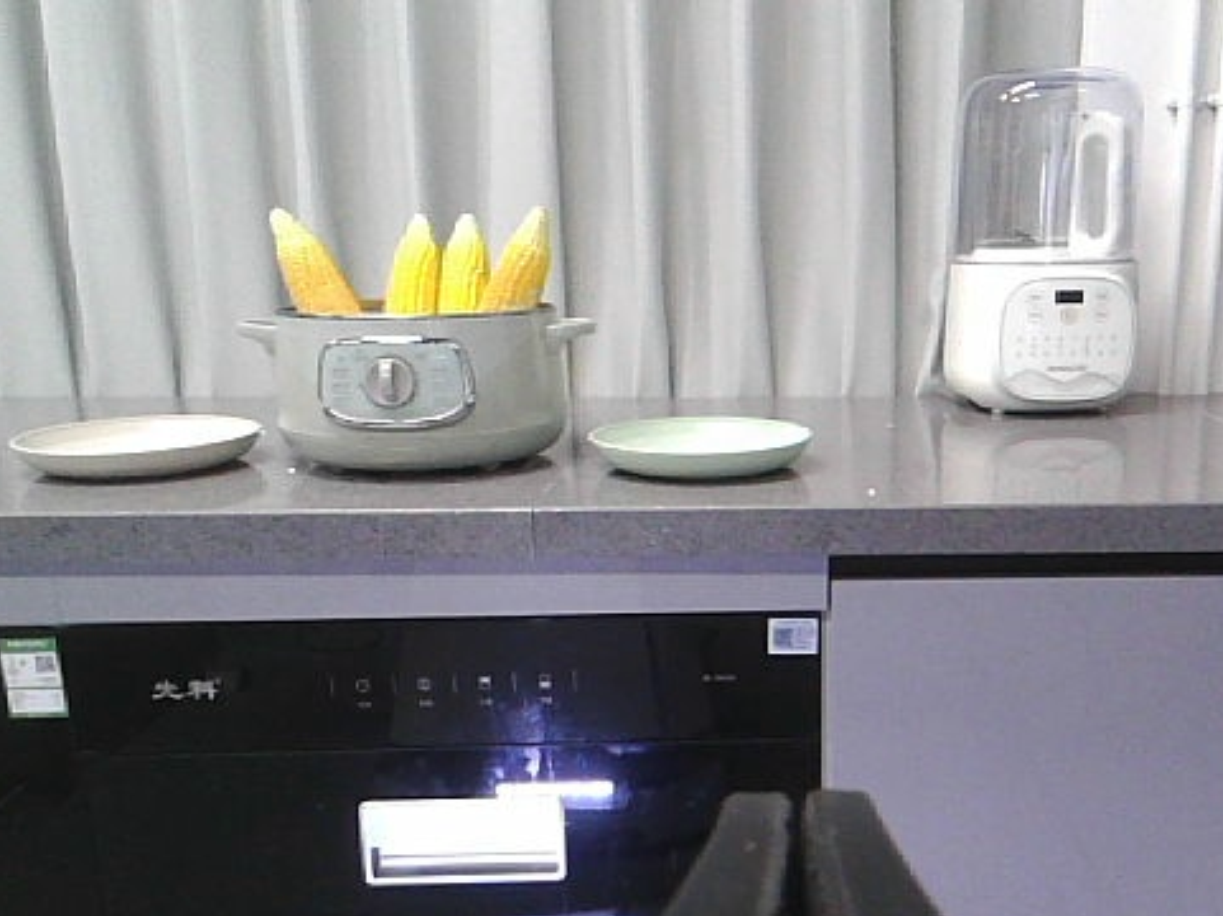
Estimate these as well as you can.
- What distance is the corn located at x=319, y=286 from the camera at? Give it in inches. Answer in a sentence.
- Along the camera's viewing axis, the corn located at x=319, y=286 is 43.3 in out.
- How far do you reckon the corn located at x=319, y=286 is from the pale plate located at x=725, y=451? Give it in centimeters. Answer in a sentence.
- The pale plate located at x=725, y=451 lies at a distance from the corn located at x=319, y=286 of about 39.1 cm.
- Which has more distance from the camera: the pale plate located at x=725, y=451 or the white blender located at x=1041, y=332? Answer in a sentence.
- Between the pale plate located at x=725, y=451 and the white blender located at x=1041, y=332, the one that lies farther from the camera is the white blender.
